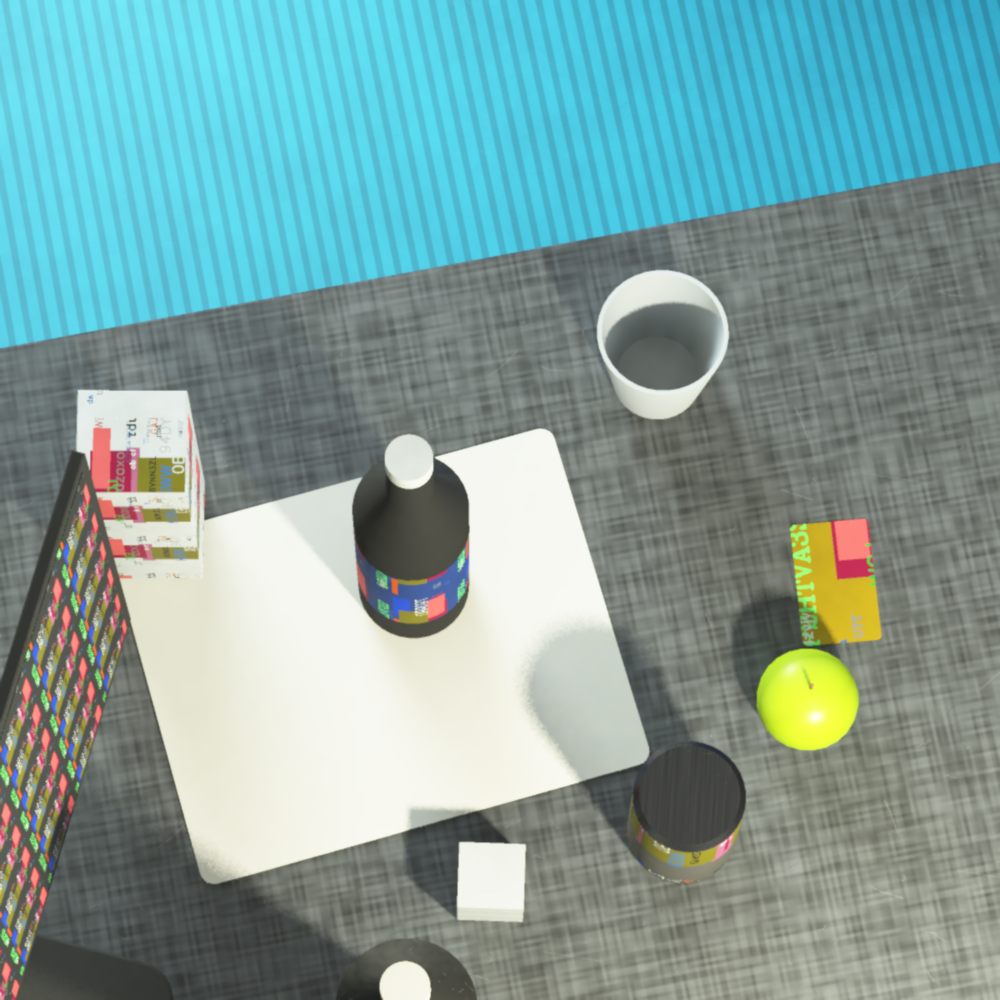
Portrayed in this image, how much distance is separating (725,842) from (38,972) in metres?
0.467

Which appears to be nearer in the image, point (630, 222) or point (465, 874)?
point (465, 874)

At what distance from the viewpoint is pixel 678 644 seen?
3077 millimetres

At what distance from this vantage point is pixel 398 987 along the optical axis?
2696mm

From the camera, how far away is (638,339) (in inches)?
123.31

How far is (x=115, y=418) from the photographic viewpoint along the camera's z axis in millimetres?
2897

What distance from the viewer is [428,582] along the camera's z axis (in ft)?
9.651

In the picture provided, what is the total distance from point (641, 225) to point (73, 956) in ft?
3.452

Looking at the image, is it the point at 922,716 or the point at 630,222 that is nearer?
the point at 922,716

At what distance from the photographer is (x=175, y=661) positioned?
307.0 cm

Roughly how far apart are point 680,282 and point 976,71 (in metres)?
0.877

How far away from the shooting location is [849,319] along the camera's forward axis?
3.144m

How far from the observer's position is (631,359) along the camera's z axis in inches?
123.23

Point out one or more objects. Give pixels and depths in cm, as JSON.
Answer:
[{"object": "bottle", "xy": [412, 541], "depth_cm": 287.8}, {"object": "card", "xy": [835, 582], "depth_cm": 309.0}]

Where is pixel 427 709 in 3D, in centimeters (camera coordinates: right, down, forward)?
(-4.9, 14.2, 306.2)

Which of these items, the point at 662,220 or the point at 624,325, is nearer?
the point at 624,325

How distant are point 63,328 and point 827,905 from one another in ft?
3.423

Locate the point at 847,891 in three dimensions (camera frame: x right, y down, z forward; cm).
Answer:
(23.3, 26.3, 303.0)
